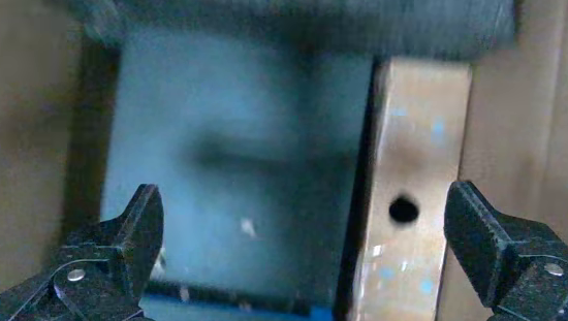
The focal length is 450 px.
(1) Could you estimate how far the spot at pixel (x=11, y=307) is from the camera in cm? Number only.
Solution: 9.1
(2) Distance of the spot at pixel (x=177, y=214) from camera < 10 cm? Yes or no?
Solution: No
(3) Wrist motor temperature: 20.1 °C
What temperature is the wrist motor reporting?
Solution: The wrist motor is reporting 20.1 °C.
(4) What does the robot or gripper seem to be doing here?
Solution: It seems to be moving its open gripper over a blue-grey surface beside a pale strip, though the blur hides the exact task.
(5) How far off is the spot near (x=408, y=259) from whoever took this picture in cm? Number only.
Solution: 28.2
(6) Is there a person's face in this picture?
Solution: No, there is no face in the picture.
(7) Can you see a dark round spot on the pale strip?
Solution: Yes, there is a dark round spot on the pale strip.
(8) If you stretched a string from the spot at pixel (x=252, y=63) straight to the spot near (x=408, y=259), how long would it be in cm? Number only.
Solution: 16.3
